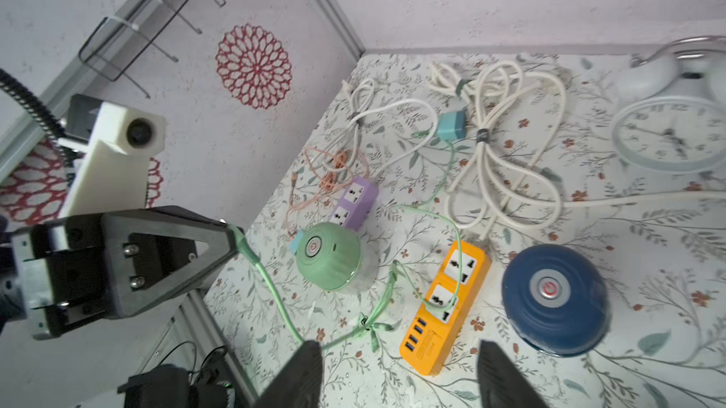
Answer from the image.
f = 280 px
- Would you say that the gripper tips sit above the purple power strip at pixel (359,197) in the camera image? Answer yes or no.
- no
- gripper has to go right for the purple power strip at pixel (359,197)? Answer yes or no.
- no
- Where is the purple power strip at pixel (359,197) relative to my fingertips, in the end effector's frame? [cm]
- left 7.6 cm / down 13.8 cm / forward 39.4 cm
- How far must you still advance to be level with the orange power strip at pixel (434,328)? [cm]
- roughly 18.3 cm
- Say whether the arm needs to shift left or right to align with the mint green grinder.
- left
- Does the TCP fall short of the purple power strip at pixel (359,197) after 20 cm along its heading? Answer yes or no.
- yes
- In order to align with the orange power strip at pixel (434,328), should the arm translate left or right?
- right
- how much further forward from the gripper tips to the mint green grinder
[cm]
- roughly 24.1 cm
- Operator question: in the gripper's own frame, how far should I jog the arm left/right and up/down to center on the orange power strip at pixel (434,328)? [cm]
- right 4.2 cm / down 20.3 cm
